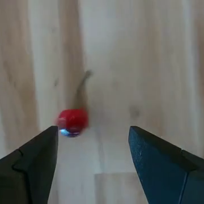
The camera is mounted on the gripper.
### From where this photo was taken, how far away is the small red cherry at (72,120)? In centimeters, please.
14.6

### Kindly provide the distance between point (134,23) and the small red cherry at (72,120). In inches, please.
3.7

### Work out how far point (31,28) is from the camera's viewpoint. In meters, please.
0.152

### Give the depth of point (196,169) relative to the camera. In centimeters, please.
6.4

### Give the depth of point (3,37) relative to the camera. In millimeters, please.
152

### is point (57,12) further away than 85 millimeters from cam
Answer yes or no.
Yes

